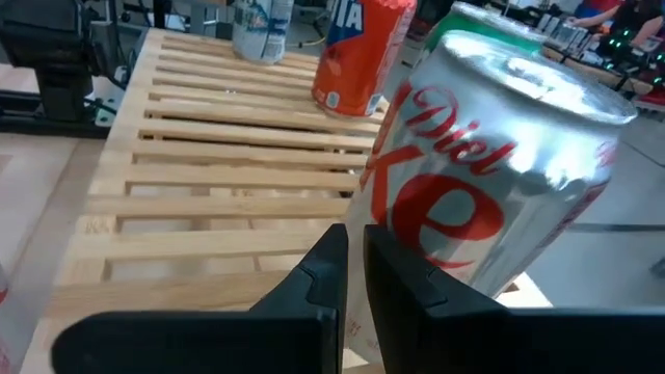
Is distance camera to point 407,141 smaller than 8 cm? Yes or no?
No

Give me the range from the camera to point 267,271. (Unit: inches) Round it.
7

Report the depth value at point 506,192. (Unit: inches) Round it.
3

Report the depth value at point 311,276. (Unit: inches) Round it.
3

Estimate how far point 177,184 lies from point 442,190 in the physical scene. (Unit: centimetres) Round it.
16

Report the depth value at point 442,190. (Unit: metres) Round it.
0.09

